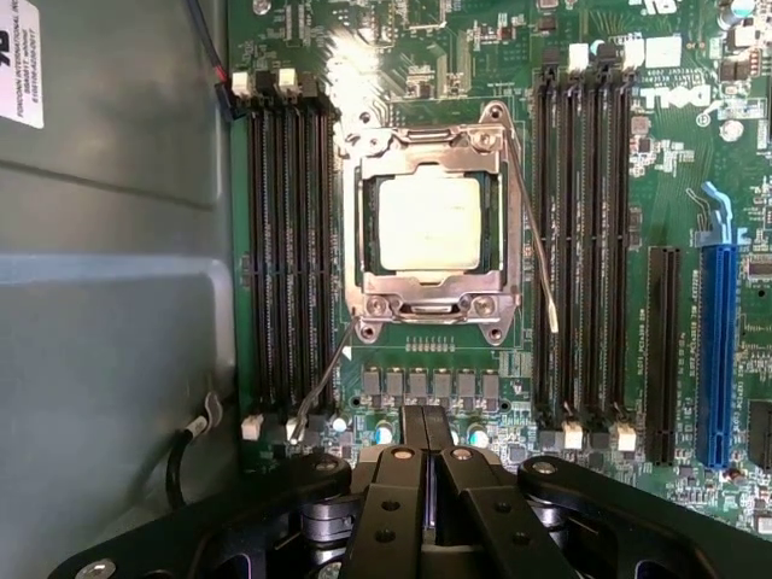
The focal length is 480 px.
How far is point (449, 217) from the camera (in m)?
0.20
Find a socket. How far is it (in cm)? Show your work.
Position in the image: (362, 241)
Opposite edges: (434, 126), (436, 323)
Apparent size = sqrt((436 - 434)^2 + (323 - 126)^2) = 197 px
Physical size: about 8.4 cm
Depth = focal length * physical size / apparent size = 480 * 8.4 / 197 = 20.5 cm
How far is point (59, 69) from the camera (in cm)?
12.6
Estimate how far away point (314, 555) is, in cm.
10.1
